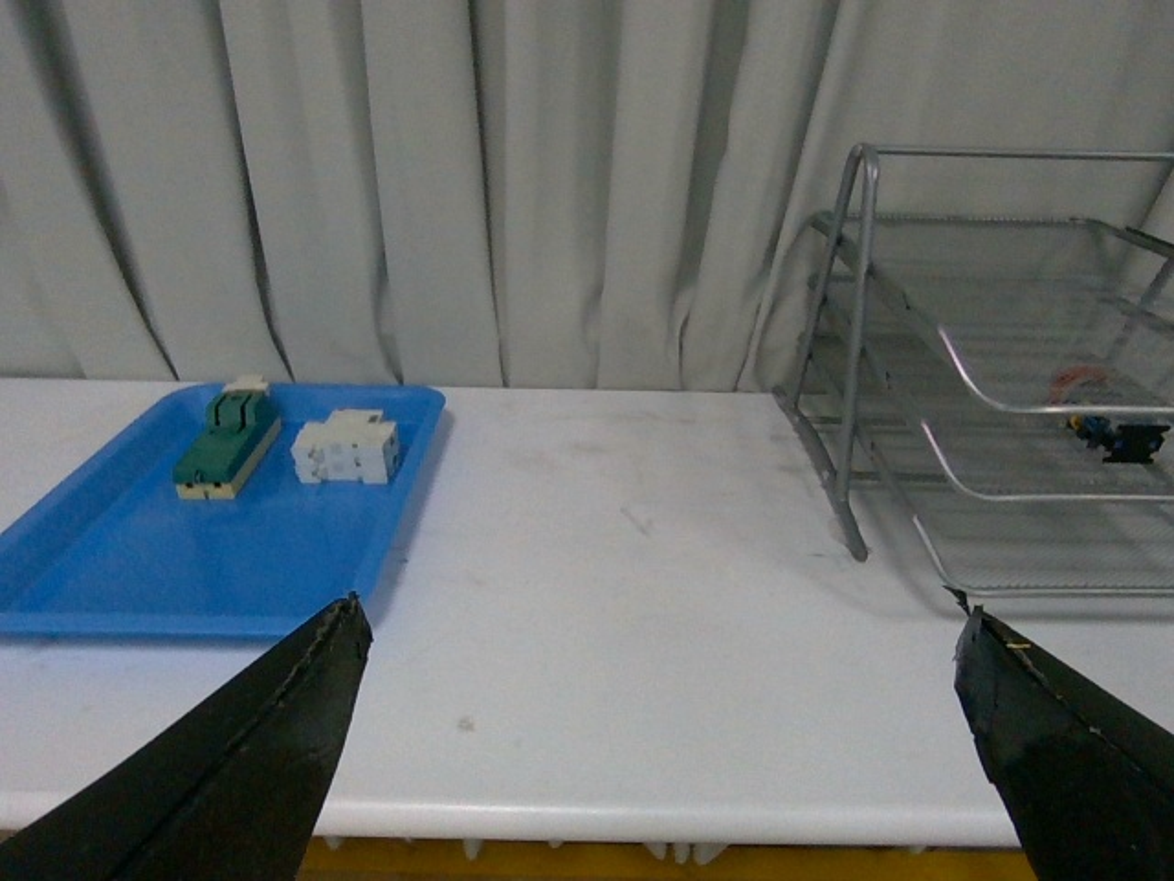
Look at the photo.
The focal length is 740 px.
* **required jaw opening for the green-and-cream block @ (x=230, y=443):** 52 millimetres
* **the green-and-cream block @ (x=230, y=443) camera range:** 591 millimetres
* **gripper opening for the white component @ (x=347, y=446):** 83 millimetres
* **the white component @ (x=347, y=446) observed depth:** 581 millimetres
